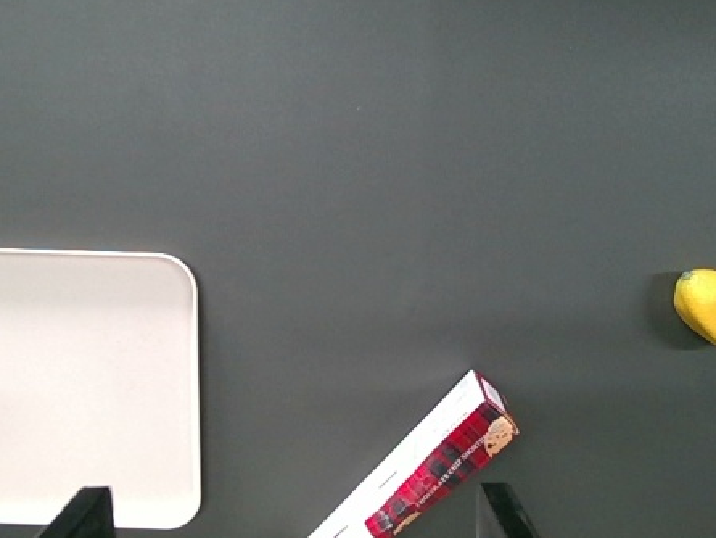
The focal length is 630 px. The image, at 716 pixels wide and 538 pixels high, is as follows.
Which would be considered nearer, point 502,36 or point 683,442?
point 502,36

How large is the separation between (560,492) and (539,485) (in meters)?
0.021

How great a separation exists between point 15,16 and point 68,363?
0.296m

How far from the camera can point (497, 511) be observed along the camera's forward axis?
12.9cm

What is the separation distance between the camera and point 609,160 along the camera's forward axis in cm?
53.9

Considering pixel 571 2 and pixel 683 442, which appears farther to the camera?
pixel 683 442

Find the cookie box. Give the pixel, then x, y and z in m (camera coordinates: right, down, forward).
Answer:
(411, 493), at (0.043, 0.183, 0.505)

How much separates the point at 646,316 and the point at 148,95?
47.3cm

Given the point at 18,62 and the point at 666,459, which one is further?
the point at 666,459

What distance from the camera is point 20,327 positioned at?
544mm

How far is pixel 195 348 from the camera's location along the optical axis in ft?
1.794

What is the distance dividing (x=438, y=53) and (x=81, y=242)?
0.345 metres

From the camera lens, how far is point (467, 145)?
0.534 m

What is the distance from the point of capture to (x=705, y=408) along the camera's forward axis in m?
0.579

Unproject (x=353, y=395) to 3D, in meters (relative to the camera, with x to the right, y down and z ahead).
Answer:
(-0.005, 0.116, 0.570)

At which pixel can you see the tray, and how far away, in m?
(164,376), 0.554 m

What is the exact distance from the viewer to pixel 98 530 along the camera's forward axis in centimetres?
13.5

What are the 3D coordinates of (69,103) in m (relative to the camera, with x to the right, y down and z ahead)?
(-0.243, -0.139, 0.520)

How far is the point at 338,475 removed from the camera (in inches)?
22.80
